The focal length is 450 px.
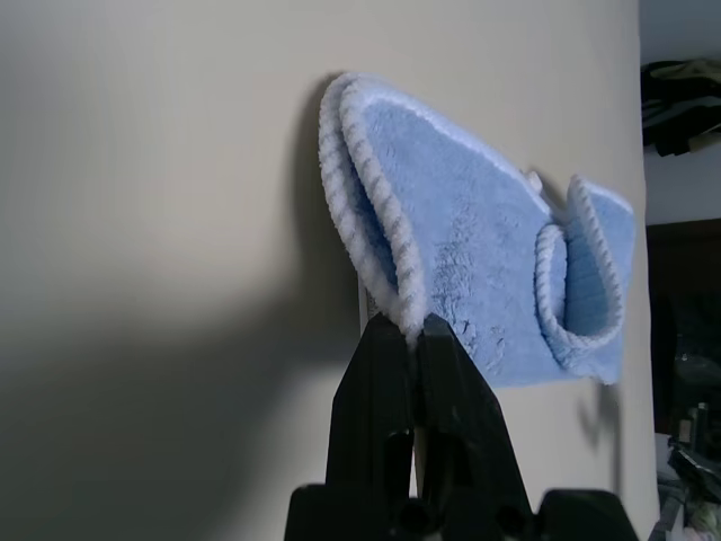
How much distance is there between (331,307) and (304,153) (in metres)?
0.052

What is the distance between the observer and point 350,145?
12.8 centimetres

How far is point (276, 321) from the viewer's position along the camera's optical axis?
0.435ft

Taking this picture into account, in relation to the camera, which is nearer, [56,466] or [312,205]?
[56,466]

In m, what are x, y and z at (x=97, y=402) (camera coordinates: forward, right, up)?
(0.095, -0.057, -0.028)

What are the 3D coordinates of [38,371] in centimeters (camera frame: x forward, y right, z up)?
(8.8, -6.5, -1.9)

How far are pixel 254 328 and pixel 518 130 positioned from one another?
9.42 inches

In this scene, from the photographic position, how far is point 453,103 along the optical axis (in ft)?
0.738

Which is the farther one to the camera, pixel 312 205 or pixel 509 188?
pixel 509 188

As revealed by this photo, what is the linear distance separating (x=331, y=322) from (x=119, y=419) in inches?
2.77

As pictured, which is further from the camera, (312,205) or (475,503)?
(312,205)

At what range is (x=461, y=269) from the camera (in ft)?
0.606

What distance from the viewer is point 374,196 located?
0.124 meters

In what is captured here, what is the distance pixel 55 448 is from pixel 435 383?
0.078 meters

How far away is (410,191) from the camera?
0.504 feet

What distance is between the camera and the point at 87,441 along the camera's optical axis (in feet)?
0.306

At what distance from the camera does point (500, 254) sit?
0.215m
